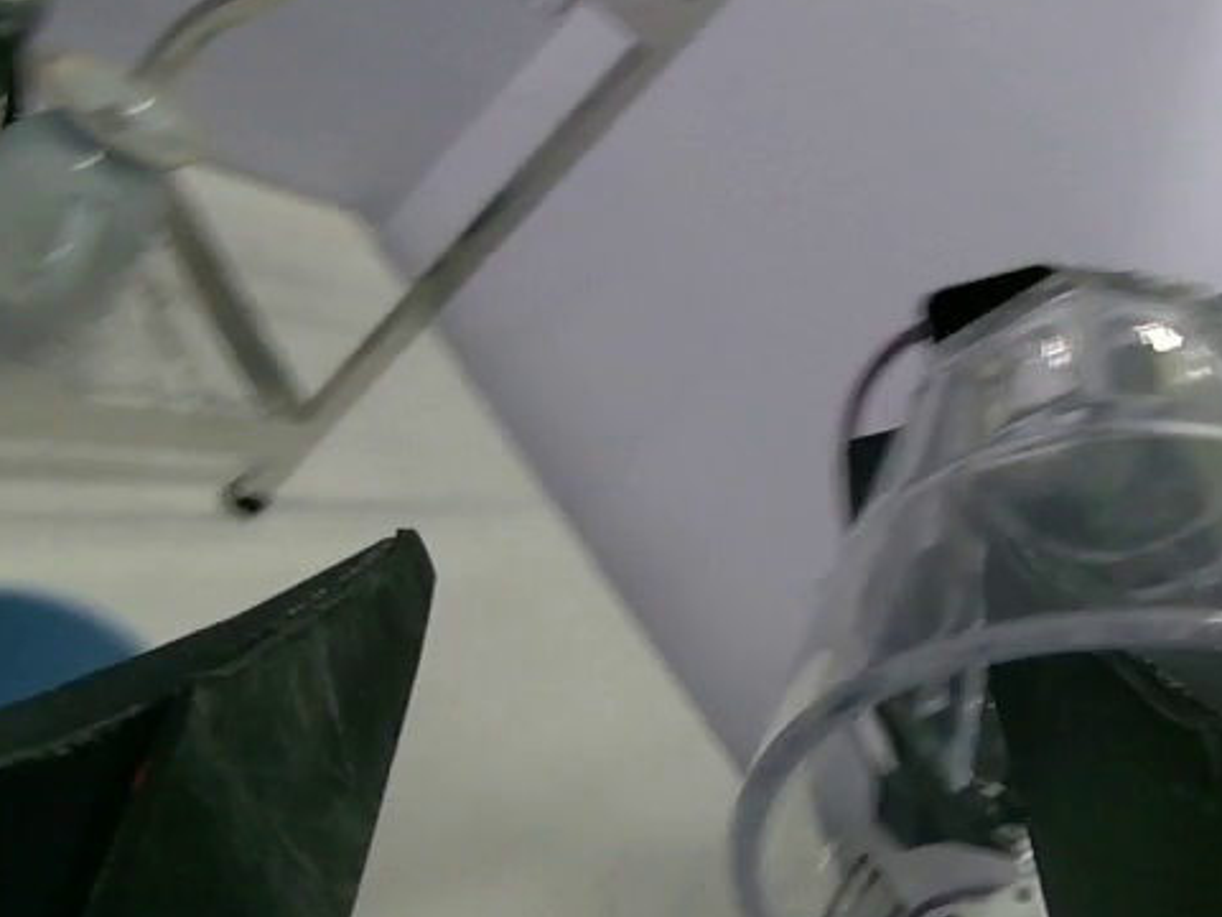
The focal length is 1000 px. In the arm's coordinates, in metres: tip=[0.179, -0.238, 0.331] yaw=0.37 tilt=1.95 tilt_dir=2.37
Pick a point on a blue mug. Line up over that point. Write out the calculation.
Blue mug: at (8, 645)
Spot straight below the gripper: below the image
Offset right in the image ~ -0.083 m
Offset up in the image ~ 0.113 m
Image right, in the arm's axes = (cos(yaw), sin(yaw)) = (cos(0.37), sin(0.37)) = (0.932, 0.362)
Image up, in the arm's axes = (-sin(yaw), cos(yaw)) = (-0.362, 0.932)
Move = offset right * image right + offset up * image up = -0.083 * (0.932, 0.362) + 0.113 * (-0.362, 0.932) = (-0.118, 0.075) m
New position = tip + move = (0.179, -0.238) + (-0.118, 0.075) = (0.061, -0.163) m
Distance to move = sqrt((-0.118)**2 + 0.075**2) = 0.140 m
Lined up before moving (within 0.02 m)? 0.140 >= 0.02, so no
